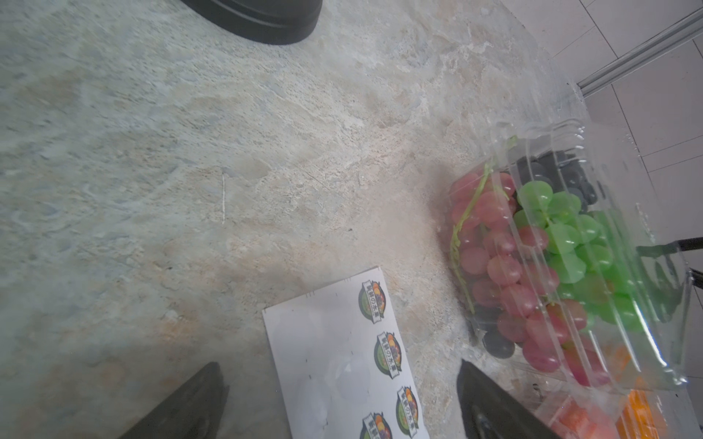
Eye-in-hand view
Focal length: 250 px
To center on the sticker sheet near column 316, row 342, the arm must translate left.
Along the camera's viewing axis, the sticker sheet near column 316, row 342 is 11.9 cm out.
